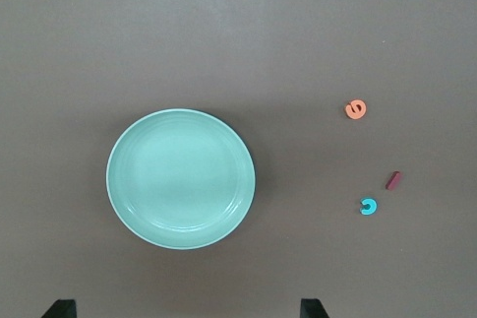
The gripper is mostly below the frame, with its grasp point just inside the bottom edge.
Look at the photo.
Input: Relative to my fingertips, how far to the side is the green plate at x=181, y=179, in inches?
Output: left 1.4 inches
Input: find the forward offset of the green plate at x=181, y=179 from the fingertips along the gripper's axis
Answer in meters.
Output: 0.367 meters
